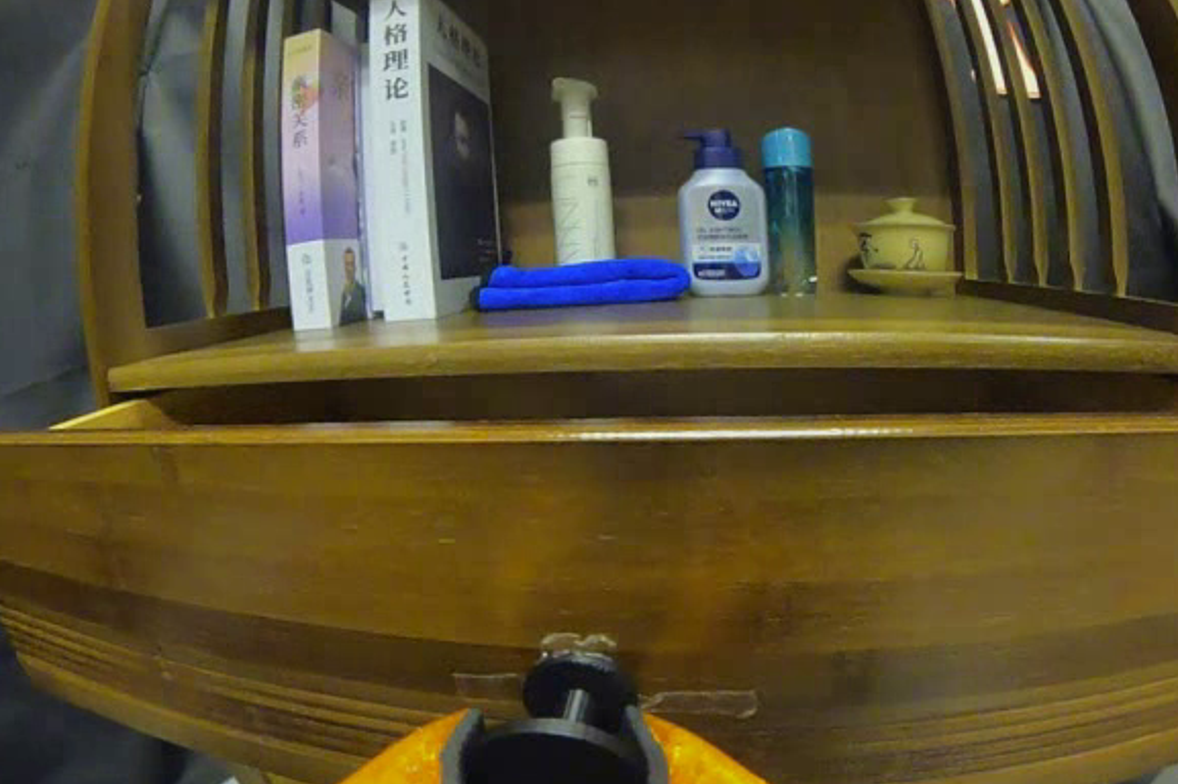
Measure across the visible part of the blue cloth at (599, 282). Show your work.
Physical size ≈ 13.5 cm
Endpoints: (479, 289), (687, 277)
Apparent size = √((687 − 479)² + (289 − 277)²) = 208 px
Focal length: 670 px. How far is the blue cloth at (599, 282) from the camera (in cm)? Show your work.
Distance = focal length × physical size / apparent size = 670 × 13.5 / 208 = 43.5 cm
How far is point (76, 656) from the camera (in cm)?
19.9
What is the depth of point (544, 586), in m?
0.148
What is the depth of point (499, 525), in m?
0.145
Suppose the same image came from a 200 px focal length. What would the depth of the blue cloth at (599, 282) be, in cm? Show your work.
Distance = focal length × physical size / apparent size = 200 × 13.5 / 208 = 13.0 cm
